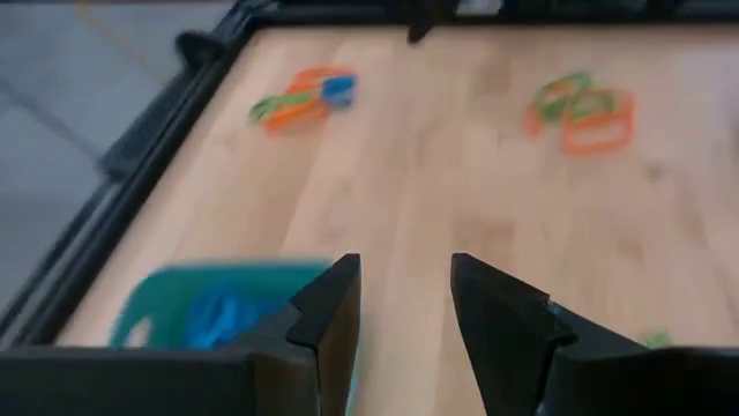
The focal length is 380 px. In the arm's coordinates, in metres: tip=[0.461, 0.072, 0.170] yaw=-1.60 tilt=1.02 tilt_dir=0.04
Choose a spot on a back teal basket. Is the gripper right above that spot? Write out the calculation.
Back teal basket: at (268, 281)
Spot straight below the gripper: (419, 401)
Gap right in the picture ~ -0.096 m
Gap up in the picture ~ 0.068 m
Picture right, in the arm's axes = (cos(yaw), sin(yaw)) = (cos(-1.60), sin(-1.60)) = (-0.029, -1.000)
Picture up, in the arm's axes = (-sin(yaw), cos(yaw)) = (1.000, -0.029)
Move = gap right * picture right + gap up * picture up = -0.096 * (-0.029, -1.000) + 0.068 * (1.000, -0.029) = (0.071, 0.094) m
New position = tip + move = (0.461, 0.072) + (0.071, 0.094) = (0.532, 0.166) m
Distance to move = sqrt(0.071**2 + 0.094**2) = 0.118 m
Lined up (within 0.02 m)? 0.118 >= 0.02, so no
